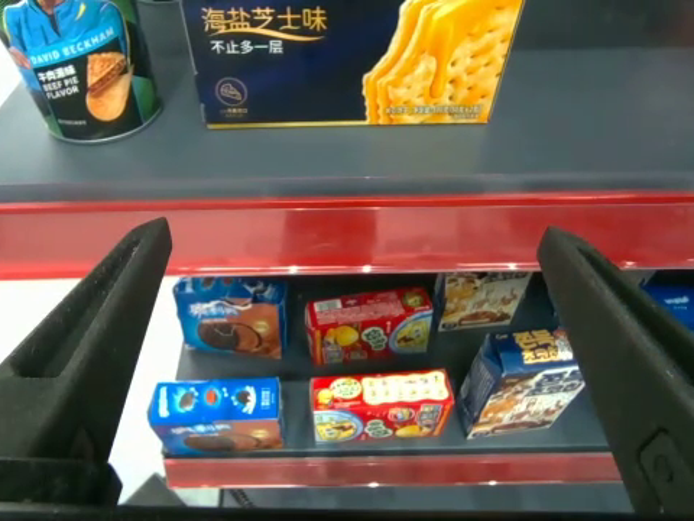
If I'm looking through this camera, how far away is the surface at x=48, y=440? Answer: About 6.8 centimeters
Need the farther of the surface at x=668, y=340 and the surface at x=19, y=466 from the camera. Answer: The surface at x=668, y=340
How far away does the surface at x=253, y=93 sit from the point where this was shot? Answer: About 26.7 centimeters
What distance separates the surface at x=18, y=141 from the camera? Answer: About 26.3 centimeters
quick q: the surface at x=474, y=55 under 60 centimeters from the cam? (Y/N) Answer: Y
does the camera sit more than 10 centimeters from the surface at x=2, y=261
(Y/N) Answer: Y
